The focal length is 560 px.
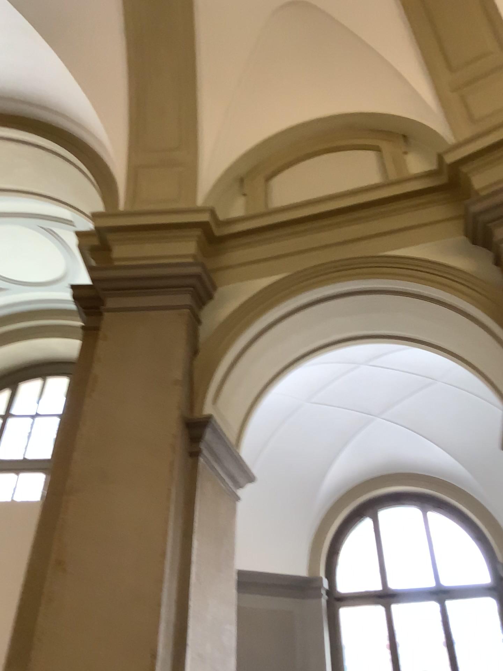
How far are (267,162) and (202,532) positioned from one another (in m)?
2.83

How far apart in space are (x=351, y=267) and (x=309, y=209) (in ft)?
1.87

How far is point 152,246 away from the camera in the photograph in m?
3.83

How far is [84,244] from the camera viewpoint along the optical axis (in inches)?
156

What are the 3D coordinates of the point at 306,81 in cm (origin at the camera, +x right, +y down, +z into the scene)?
(42, -197, 435)

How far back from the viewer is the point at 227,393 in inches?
142

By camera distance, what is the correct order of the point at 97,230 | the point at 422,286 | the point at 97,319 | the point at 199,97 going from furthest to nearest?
the point at 199,97, the point at 97,230, the point at 97,319, the point at 422,286

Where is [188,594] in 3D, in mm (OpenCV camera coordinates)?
(-316, 1290, 2756)

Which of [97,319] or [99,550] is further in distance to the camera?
[97,319]

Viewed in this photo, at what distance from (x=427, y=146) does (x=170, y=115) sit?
1.94 m

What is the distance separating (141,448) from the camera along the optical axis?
291cm

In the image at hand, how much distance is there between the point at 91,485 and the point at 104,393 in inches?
21.2

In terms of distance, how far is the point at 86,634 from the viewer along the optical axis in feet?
7.84

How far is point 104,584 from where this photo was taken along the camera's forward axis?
2502mm

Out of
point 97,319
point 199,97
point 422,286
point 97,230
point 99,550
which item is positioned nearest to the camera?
point 99,550

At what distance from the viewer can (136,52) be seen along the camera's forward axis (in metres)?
4.34

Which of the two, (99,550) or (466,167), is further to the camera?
(466,167)

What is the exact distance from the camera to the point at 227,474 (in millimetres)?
3393

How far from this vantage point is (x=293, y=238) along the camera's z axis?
379 centimetres

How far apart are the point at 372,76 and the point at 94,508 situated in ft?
11.5

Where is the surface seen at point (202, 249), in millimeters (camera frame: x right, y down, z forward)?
(-357, -595, 3916)

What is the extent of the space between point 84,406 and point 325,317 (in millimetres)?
1634
